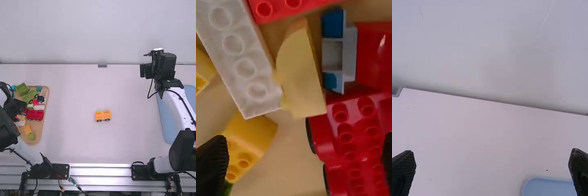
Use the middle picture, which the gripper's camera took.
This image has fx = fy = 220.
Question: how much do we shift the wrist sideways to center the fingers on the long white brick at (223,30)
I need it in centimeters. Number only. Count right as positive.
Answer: -4.8

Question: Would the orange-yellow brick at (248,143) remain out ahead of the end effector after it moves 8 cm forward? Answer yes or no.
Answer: No

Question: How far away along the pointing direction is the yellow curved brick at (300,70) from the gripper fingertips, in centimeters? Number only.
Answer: 3.5

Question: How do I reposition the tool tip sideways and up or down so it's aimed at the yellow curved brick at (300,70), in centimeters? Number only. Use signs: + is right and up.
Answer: -0.3, 1.8

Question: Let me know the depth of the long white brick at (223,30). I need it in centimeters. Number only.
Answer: 12.9

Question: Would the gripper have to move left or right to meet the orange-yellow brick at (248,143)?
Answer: left

